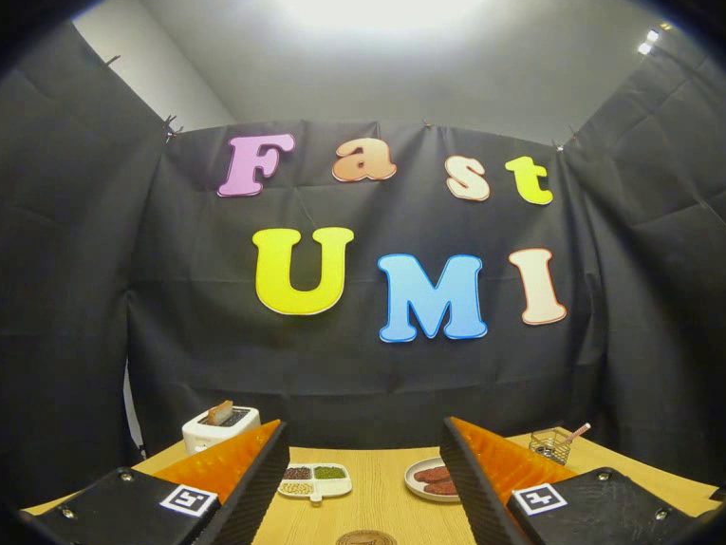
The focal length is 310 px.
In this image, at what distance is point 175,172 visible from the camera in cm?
91.7

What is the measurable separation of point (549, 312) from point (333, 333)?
0.68 meters

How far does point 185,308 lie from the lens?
2.649 ft

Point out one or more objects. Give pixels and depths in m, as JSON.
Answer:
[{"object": "white divided dish", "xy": [315, 480], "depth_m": 0.472}]

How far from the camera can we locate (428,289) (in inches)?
34.27

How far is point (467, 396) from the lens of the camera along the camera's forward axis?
794 millimetres

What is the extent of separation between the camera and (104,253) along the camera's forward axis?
2.310 ft

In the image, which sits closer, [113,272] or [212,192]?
[113,272]

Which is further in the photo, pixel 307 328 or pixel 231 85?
pixel 231 85

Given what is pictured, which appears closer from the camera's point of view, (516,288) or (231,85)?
(516,288)

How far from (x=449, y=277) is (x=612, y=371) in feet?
2.27

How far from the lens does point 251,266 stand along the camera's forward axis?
855 millimetres

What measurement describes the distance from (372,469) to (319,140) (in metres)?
1.11

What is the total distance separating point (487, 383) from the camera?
807 mm

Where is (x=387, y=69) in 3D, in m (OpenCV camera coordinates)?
(0.131, -1.371, 1.442)

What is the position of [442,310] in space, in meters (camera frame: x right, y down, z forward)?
(0.227, 0.123, 0.858)

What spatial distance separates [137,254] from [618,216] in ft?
5.38

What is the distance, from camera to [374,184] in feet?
3.08
